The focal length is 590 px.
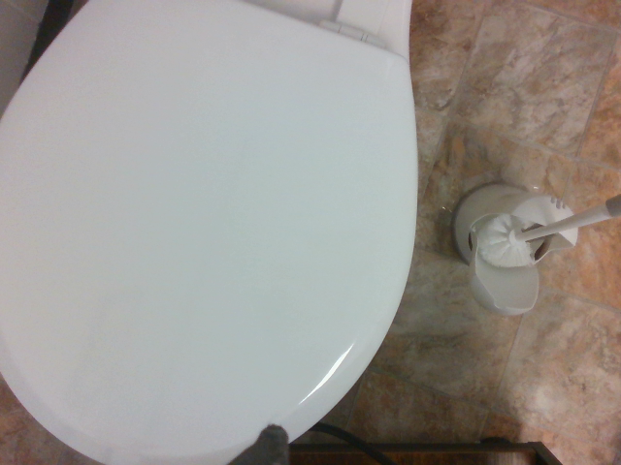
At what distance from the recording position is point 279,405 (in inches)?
17.51

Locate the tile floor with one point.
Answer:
(505,378)

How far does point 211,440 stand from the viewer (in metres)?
0.445

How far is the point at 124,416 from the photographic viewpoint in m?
0.447

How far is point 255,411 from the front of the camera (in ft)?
1.458

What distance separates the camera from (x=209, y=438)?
44.5 cm
